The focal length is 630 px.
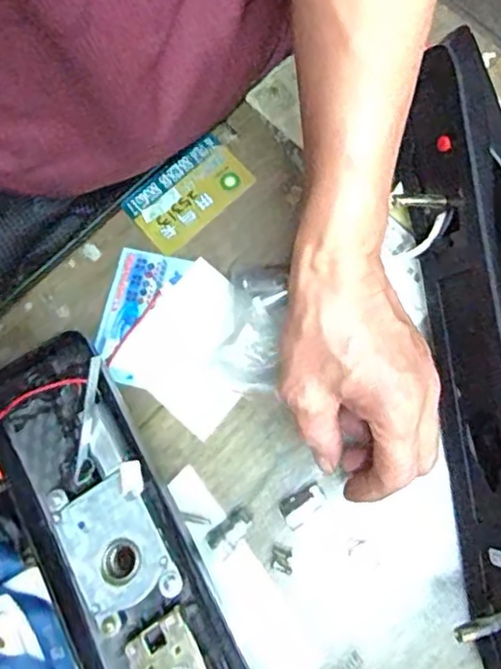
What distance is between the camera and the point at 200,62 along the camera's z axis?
13.20 inches

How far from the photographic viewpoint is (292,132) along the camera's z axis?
0.447m

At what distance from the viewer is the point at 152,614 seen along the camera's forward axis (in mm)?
380

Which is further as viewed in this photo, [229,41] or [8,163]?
[8,163]

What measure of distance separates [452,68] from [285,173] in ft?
0.461

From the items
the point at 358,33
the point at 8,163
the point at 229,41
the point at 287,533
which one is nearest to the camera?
the point at 358,33

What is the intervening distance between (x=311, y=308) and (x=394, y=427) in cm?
7.2

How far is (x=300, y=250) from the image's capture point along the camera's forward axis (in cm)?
32.2

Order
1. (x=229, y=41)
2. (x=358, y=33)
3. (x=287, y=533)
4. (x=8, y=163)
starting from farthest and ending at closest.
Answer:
1. (x=287, y=533)
2. (x=8, y=163)
3. (x=229, y=41)
4. (x=358, y=33)

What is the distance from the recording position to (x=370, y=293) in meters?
0.326

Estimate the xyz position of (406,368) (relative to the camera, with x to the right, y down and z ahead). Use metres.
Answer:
(0.078, 0.015, 0.317)

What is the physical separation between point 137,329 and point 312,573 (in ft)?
0.619

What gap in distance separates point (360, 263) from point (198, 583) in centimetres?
19.5

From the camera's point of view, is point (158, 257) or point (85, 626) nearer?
point (85, 626)

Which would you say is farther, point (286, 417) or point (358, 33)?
point (286, 417)

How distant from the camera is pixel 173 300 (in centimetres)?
44.4

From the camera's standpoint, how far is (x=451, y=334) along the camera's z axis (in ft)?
1.264

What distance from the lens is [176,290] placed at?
1.457 feet

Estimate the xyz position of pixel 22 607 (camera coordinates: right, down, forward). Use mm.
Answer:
(-124, 145, 405)

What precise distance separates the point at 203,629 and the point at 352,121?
0.274m

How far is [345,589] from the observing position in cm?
41.5

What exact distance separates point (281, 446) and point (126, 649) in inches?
5.24

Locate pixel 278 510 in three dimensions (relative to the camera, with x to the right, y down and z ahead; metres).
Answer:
(0.019, 0.104, 0.422)
